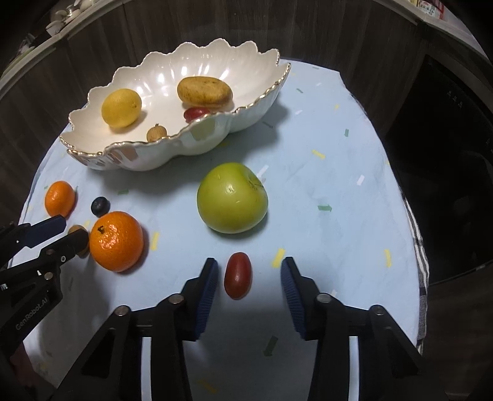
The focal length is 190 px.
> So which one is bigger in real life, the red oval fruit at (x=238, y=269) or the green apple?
the green apple
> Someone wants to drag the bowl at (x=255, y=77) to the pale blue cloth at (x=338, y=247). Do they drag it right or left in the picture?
right
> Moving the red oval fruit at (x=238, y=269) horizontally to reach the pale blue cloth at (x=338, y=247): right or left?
right
